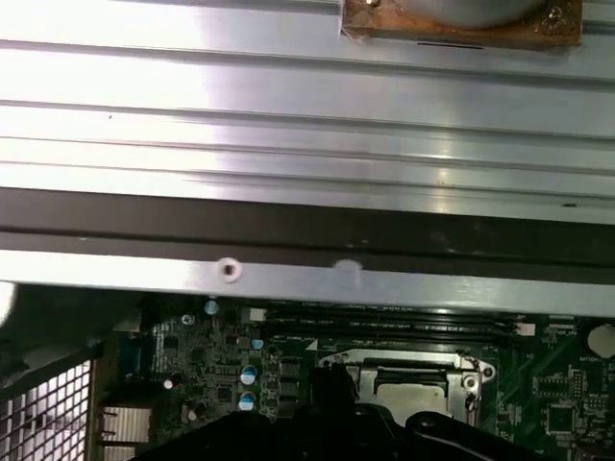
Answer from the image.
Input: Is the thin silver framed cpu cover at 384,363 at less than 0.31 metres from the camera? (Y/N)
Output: Y.
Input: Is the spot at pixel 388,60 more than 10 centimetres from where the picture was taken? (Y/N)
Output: Y.
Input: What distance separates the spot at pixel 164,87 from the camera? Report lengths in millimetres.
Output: 247 millimetres.
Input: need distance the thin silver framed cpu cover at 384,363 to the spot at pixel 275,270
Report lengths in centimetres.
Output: 16.7 centimetres.
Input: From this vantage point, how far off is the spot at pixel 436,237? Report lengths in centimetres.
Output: 7.3 centimetres.
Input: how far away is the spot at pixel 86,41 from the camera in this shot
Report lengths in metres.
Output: 0.245 metres.
